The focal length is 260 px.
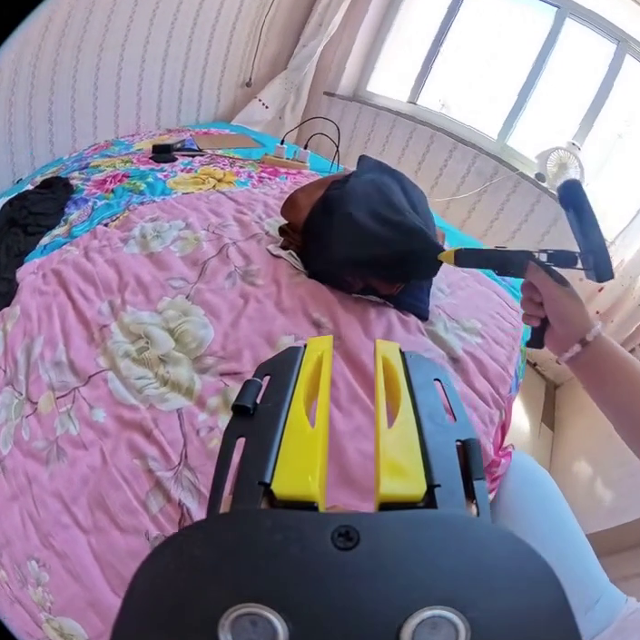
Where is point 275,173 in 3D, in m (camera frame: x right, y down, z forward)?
(-0.173, -0.528, 0.848)

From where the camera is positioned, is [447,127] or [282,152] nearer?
[282,152]

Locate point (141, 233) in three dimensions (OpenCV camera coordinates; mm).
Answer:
(-365, -176, 438)

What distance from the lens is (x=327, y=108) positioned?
146.9 centimetres

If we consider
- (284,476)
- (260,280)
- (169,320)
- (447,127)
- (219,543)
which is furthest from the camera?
(447,127)

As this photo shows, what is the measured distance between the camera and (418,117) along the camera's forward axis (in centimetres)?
117.2

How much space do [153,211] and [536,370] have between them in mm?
2075

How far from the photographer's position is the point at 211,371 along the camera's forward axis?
1.004ft

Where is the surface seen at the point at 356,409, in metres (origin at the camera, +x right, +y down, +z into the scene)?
(0.042, 0.107, 0.290)

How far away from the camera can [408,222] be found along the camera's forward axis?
369mm

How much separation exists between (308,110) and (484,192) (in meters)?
1.381

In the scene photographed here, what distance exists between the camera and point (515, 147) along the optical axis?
1.003 metres

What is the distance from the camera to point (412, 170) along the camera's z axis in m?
1.345

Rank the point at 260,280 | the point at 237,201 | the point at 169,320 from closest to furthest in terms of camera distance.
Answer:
the point at 169,320 < the point at 260,280 < the point at 237,201

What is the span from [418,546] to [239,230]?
0.563 metres

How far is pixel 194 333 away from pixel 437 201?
1.509 meters

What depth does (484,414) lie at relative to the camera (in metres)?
0.327

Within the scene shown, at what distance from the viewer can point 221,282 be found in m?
0.408

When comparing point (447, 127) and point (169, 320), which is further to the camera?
point (447, 127)

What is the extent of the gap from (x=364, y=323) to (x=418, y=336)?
102 millimetres

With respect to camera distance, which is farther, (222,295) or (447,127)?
(447,127)

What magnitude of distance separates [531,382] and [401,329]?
146.8 centimetres

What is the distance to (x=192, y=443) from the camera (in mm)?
241
